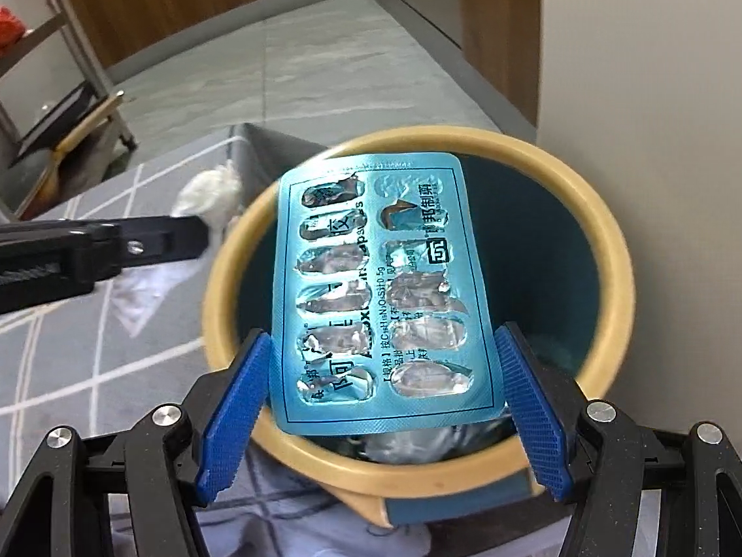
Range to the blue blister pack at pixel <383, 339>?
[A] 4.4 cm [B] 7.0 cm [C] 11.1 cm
C
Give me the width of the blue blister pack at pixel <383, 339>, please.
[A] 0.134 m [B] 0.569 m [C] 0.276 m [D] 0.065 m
D
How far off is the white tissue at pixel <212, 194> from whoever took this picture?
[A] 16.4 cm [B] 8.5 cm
A
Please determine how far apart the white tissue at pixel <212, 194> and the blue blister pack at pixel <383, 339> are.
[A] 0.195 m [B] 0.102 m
B
